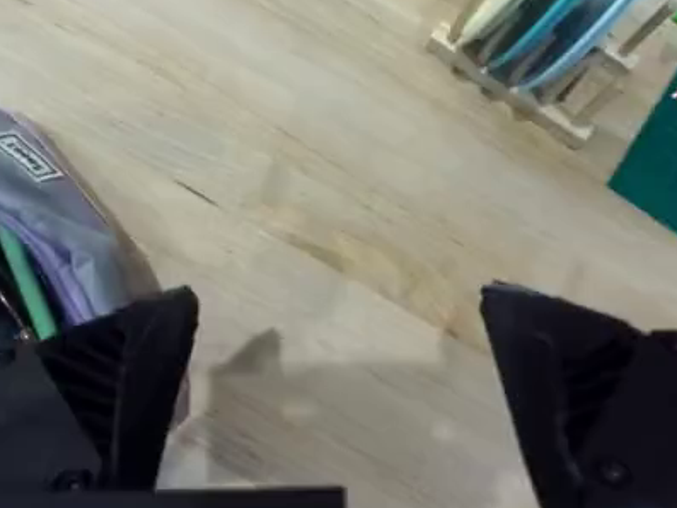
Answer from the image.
the bag @ [38, 229] → the spot at pixel [86, 241] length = 2.3 cm
closer to camera (the spot at pixel [316, 121] vs the bag @ [38, 229]) = the bag @ [38, 229]
the spot at pixel [202, 4] distance from viewpoint = 42.7 cm
the spot at pixel [270, 336] vs the spot at pixel [86, 241] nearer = the spot at pixel [86, 241]
the spot at pixel [560, 198] to the spot at pixel [202, 4] straight line = 27.8 cm
the spot at pixel [560, 198] distance from viewpoint = 42.5 cm
the spot at pixel [236, 67] depth value = 42.1 cm
